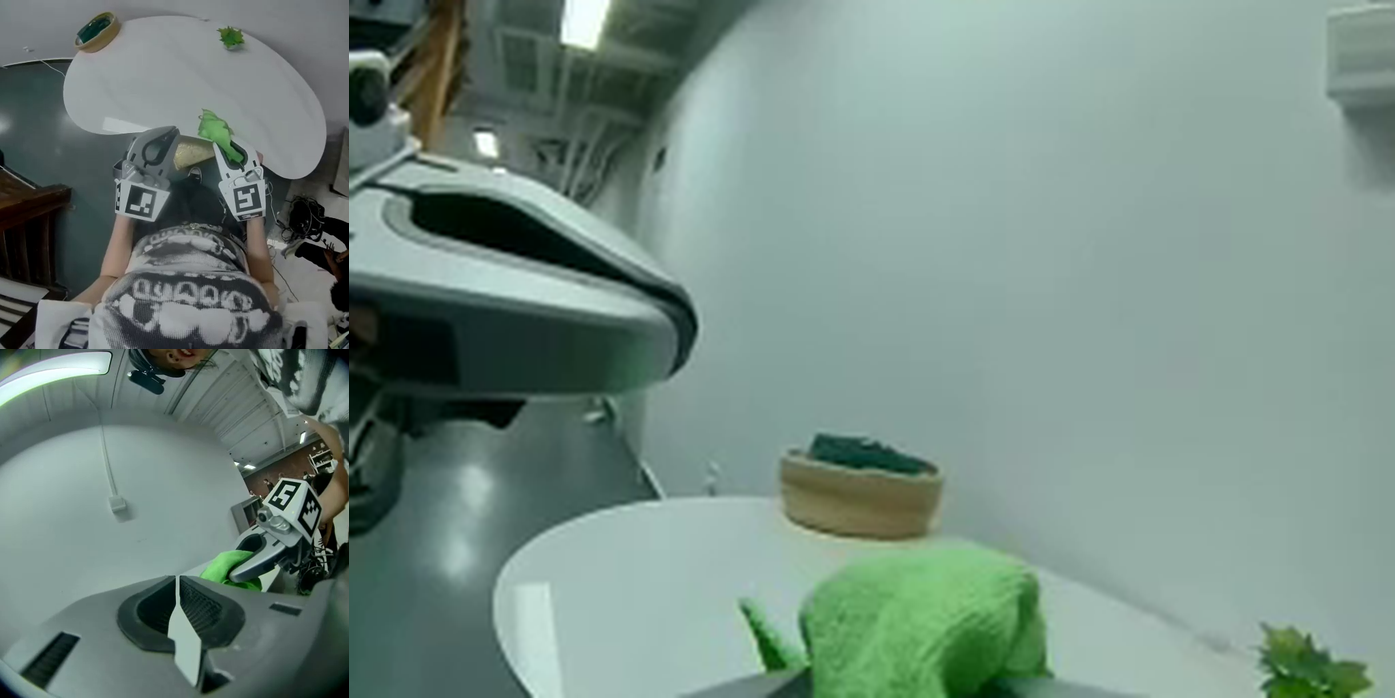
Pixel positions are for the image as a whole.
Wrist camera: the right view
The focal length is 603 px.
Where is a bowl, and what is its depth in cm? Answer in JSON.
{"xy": [860, 479], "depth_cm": 74.2}
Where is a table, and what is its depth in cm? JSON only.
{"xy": [639, 564], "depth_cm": 58.5}
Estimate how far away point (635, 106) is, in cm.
395.8
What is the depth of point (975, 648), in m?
0.096
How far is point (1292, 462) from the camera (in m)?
0.505
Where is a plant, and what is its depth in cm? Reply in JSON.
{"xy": [1307, 671], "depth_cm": 36.2}
